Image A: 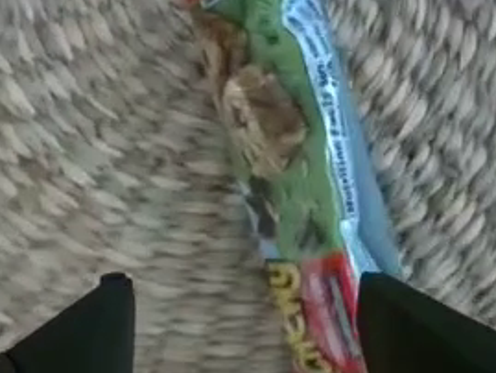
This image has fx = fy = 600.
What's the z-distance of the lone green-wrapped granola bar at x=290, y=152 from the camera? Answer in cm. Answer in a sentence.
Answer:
The depth is 15 cm.
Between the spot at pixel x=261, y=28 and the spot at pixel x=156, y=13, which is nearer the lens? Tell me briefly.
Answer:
The spot at pixel x=261, y=28, by the look of it.
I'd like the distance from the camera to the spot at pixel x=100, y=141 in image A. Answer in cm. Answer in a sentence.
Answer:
I'd say 17 cm.
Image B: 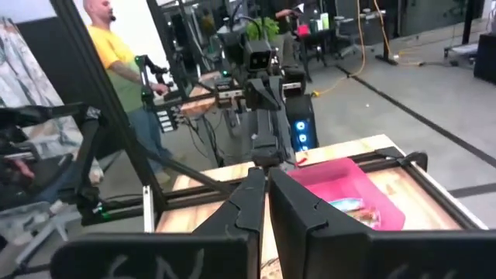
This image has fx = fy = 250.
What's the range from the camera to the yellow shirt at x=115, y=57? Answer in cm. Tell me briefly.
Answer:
Maybe 192 cm.
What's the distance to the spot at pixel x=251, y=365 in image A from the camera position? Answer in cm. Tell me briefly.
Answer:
Looks like 17 cm.
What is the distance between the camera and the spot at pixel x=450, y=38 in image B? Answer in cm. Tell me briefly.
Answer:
Roughly 428 cm from the viewpoint.
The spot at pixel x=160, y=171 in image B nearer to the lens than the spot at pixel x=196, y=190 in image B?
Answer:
no
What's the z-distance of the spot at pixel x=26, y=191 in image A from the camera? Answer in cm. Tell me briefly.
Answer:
17 cm or so.
